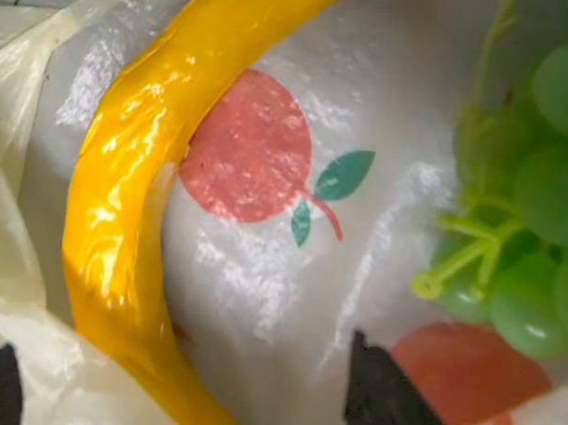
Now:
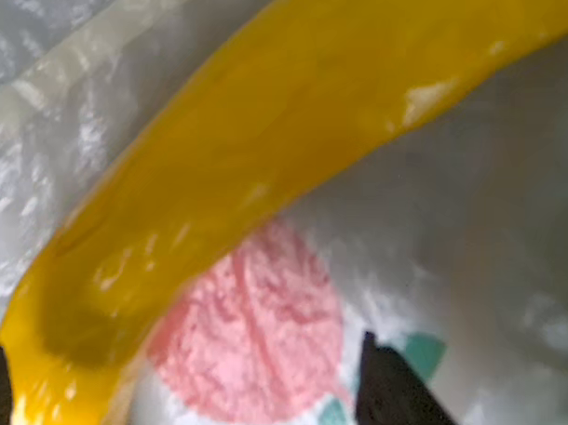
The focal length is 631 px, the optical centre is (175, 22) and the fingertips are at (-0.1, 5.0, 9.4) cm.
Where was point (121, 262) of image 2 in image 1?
[170, 77]
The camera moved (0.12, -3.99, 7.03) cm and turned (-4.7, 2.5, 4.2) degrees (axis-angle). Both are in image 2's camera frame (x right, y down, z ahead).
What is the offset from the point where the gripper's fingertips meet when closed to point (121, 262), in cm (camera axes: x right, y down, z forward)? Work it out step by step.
Same point in image 1: (170, 77)
Lens distortion: small
Corrected for the turn = (170, 77) rotated by (4.7, -2.5, -4.2) degrees = (145, 26)
Parallax in y = 26 - 262 = -236 px
Pixels from centre = 26 - 22 = 4 px
Depth = (focal length · move down - pixels from centre · move ahead) / parallax = (631 · (-3.99) - 4 · 7.03) / (-236) = (-2517.69 - 28.12) / (-236) = -2545.81 / (-236) = 10.8 cm
Right of the camera ≈ -0.9 cm
Down from the camera ≈ 3.9 cm
Offset = (right, down, depth) - fingertips = (-0.9, 3.9, 10.8) - (-0.1, 5.0, 9.4) = (-0.8, -1.1, 1.4) cm
Between the fingers? no
